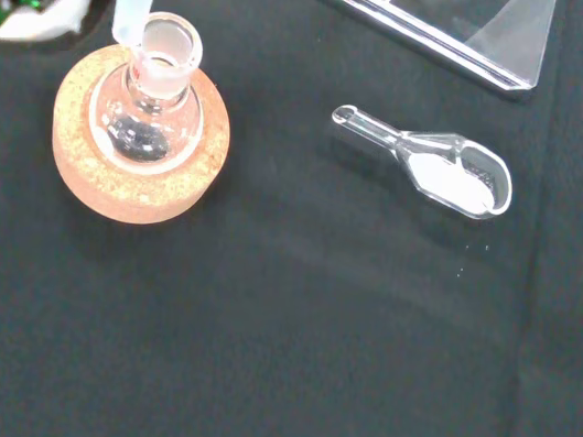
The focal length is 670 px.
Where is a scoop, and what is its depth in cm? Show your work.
Position in the image: (434, 177)
Edges: (333, 113), (511, 198)
Size in the image = √((511 - 333)² + (198 - 113)²) = 197 px
True size ≈ 10.8 cm
Distance = focal length · true size / size in the image = 670 · 10.8 / 197 = 36.7 cm
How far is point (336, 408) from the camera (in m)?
0.32
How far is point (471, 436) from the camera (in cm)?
34.2
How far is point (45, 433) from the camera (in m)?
0.28
